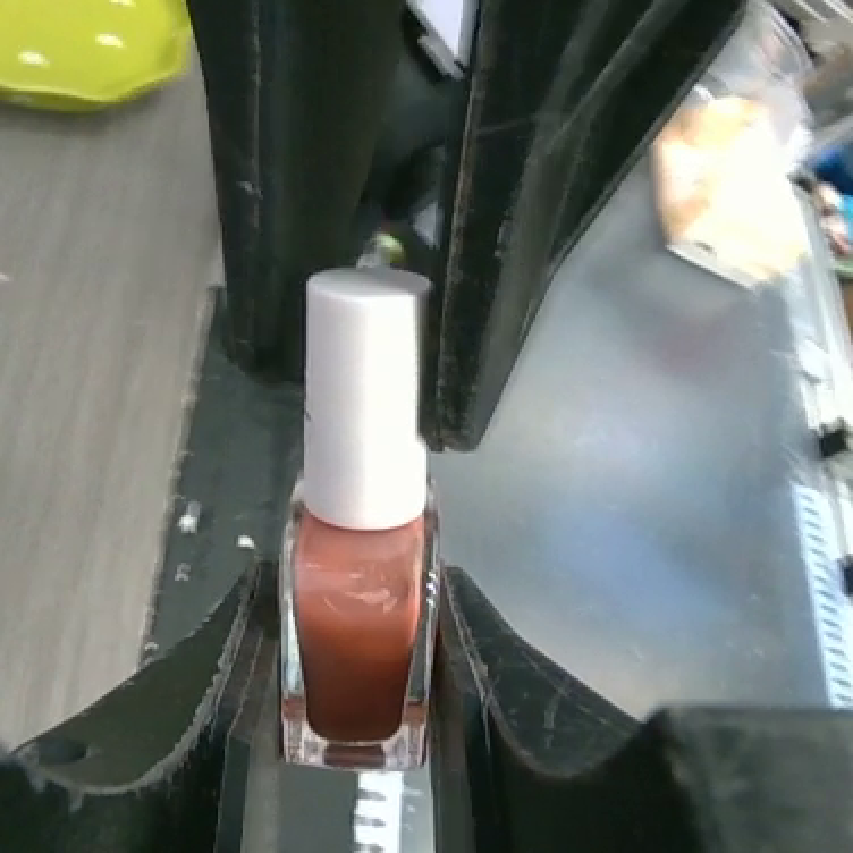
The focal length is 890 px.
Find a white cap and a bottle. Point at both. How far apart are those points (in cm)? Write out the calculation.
White cap: at (364, 468), depth ~ 10.9 cm
Bottle: at (359, 547), depth ~ 11.0 cm
Offset in the image plane ~ 1.0 cm
Depth offset = 11.0 - 10.9 = 0.1 cm
Straight-line distance = sqrt(offset in the image plane**2 + depth offset**2) = sqrt(1.0**2 + 0.1**2) = 1.0 cm
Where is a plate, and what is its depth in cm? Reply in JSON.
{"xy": [57, 14], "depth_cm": 46.4}
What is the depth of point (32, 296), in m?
0.401
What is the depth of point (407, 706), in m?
0.115
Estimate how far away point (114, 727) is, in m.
0.080
